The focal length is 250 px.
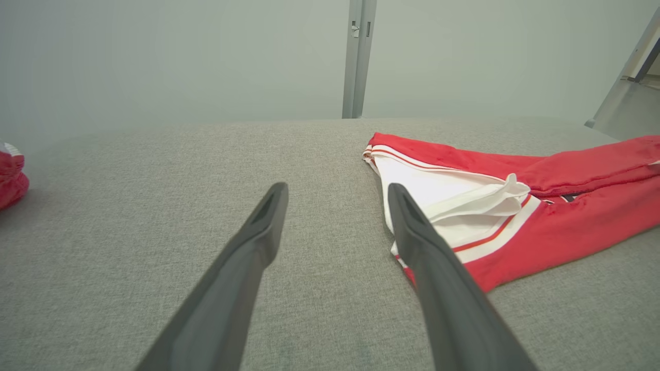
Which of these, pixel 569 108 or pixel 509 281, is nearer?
pixel 509 281

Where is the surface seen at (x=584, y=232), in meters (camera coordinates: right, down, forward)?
(0.249, 0.054, 0.234)

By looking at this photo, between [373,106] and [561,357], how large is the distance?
721 mm

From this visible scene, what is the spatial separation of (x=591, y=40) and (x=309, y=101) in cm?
94.4

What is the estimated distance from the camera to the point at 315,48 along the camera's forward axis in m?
0.657

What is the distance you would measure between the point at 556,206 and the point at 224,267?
0.322 metres

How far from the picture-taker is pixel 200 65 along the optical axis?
63.2cm

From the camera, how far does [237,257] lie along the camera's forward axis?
7.0 centimetres

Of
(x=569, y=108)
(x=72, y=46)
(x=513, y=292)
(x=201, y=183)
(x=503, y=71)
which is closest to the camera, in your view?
(x=513, y=292)

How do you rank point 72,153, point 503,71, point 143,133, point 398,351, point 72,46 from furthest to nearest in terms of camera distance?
point 503,71 > point 72,46 > point 143,133 > point 72,153 > point 398,351

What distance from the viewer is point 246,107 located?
713 mm

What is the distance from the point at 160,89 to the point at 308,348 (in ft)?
2.406

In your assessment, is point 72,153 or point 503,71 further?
point 503,71

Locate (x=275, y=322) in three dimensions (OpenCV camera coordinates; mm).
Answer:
(-37, 99, 169)

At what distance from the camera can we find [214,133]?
1.270 ft

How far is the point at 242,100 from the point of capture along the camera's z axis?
0.700 metres

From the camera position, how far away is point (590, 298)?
0.194m

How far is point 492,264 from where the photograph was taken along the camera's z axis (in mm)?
199

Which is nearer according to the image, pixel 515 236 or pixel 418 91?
pixel 515 236

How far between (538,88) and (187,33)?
43.09 inches

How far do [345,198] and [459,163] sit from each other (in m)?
0.149

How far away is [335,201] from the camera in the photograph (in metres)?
0.259

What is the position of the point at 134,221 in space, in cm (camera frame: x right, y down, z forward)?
(-18.1, 4.1, 22.8)
